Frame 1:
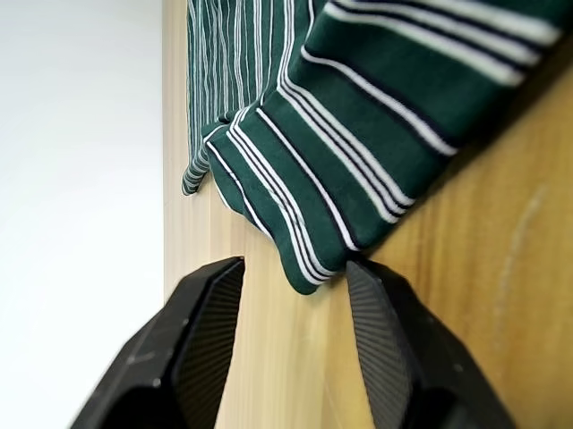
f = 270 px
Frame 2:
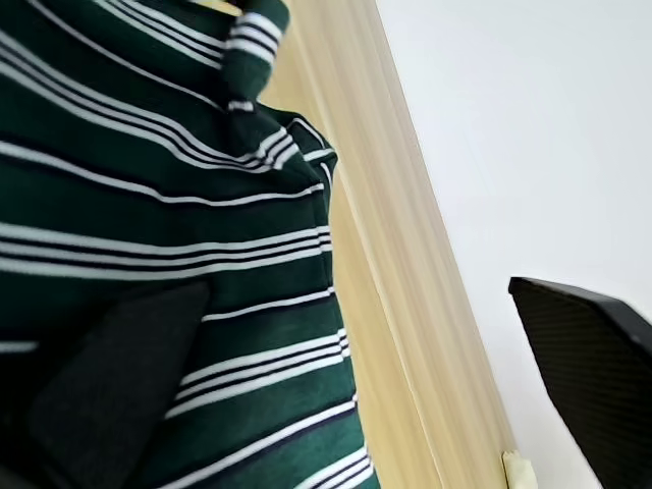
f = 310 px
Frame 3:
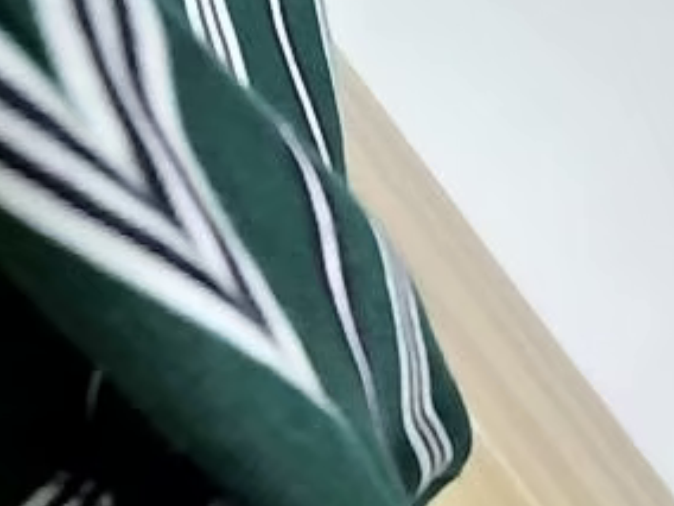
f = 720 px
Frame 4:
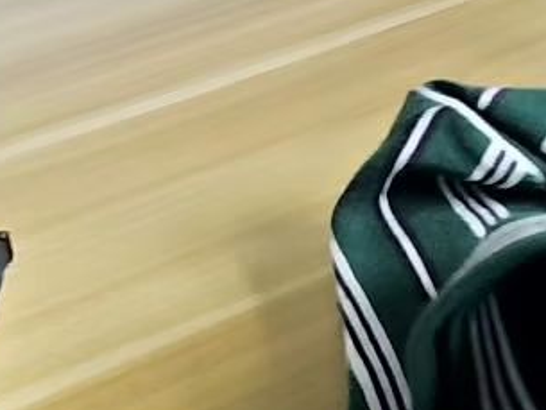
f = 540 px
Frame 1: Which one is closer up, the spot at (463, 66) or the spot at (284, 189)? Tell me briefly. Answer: The spot at (463, 66) is in front.
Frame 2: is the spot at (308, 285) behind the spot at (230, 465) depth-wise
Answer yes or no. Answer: Yes.
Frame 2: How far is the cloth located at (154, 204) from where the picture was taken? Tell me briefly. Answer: Maybe 109 millimeters.
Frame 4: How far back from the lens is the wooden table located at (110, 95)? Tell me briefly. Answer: 264 millimeters, roughly.
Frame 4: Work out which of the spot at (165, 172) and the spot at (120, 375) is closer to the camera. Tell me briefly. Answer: It looks like the spot at (120, 375) is nearer.
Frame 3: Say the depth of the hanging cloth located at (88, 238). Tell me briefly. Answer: It's about 69 millimeters away.
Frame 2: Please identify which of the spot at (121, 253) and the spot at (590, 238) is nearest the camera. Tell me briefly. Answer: The spot at (121, 253) is nearer.
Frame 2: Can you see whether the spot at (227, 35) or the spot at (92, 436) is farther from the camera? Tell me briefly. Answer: Farther: the spot at (227, 35)
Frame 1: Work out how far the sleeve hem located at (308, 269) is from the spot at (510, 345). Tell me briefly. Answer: I'd say 68 millimeters.
